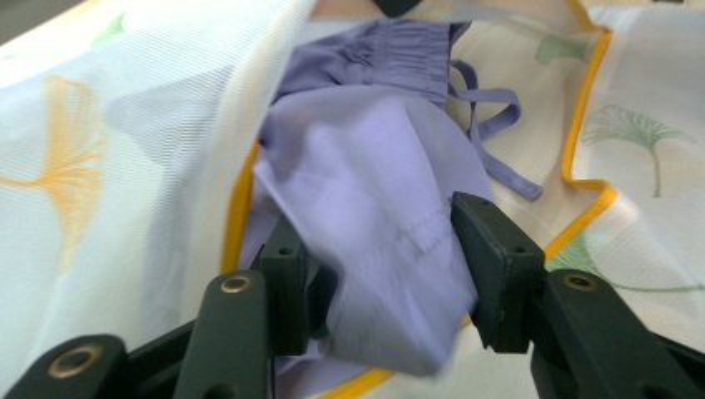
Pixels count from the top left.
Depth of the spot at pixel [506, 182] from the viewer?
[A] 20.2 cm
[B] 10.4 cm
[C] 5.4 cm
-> A
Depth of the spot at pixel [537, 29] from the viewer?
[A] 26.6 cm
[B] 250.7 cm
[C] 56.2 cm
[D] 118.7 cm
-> A
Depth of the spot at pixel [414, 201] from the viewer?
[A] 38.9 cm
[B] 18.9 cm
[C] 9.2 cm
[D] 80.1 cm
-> C
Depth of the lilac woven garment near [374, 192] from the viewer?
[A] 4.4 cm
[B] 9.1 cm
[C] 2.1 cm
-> B
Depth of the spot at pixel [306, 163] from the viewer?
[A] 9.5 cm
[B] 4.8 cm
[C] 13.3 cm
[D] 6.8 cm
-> A
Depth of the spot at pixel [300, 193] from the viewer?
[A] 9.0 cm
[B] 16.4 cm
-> A
